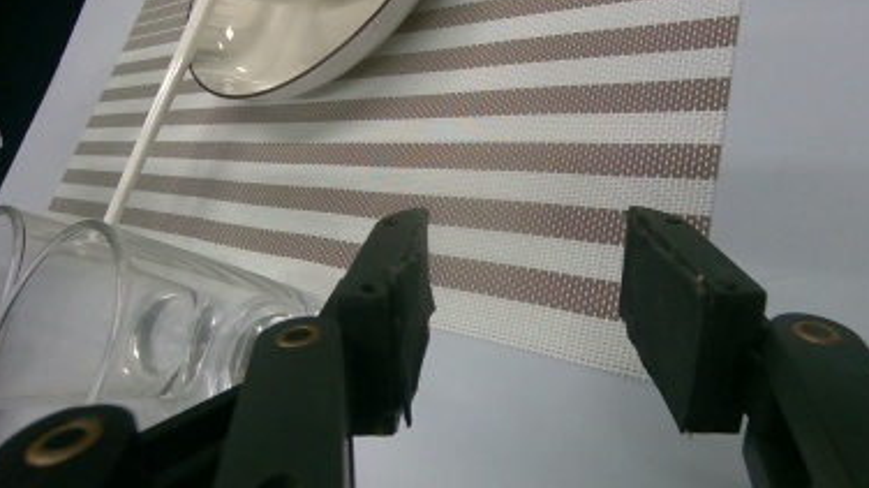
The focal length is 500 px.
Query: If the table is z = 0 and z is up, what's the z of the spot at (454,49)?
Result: Its height is 0.0 cm.
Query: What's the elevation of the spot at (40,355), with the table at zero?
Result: Its height is 6.7 cm.
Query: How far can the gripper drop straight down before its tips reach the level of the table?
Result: I'd estimate 5.2 cm.
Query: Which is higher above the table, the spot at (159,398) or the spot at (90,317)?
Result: The spot at (90,317) is higher.
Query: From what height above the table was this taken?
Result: The camera is at 15.0 cm.
